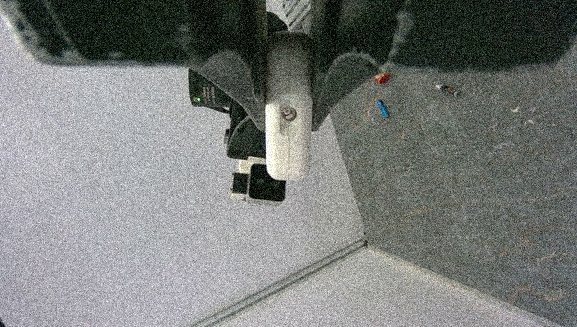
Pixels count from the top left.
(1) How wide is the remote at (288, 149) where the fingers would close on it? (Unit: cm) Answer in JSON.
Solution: {"value_cm": 1.7}
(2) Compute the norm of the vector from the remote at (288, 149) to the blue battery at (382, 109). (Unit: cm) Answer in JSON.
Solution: {"value_cm": 59.6}
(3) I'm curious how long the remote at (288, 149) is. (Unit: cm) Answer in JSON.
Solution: {"value_cm": 5.3}
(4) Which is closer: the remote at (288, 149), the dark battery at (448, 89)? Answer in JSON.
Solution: {"value": "remote"}
